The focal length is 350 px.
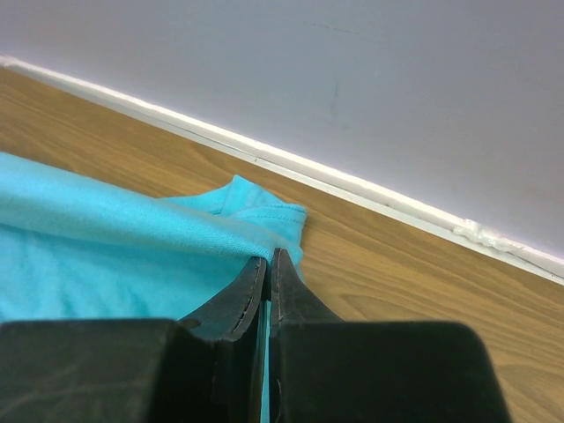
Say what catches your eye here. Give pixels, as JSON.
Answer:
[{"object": "t-shirt", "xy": [106, 247]}]

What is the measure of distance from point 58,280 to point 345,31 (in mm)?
240

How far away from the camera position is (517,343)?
189 millimetres

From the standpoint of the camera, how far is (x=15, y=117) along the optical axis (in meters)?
0.340

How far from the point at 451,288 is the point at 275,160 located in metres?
0.155

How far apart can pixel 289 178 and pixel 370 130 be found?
72 mm

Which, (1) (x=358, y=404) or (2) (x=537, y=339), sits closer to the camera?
(1) (x=358, y=404)

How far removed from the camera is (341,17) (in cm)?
17.4

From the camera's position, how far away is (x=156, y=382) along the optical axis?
0.100 ft

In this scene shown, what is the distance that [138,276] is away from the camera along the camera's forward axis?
0.235m

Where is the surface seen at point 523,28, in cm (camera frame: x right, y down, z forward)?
(9.8, -7.5, 14.0)

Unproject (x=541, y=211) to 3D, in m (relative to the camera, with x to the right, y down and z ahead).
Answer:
(0.153, -0.002, 0.204)

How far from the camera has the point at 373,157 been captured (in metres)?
0.239

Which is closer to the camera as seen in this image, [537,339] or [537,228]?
[537,339]

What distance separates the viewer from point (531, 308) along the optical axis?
0.198 metres

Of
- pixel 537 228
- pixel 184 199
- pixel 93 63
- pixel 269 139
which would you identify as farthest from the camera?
pixel 93 63

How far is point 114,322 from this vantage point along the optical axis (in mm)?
35

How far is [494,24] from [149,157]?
25.2cm
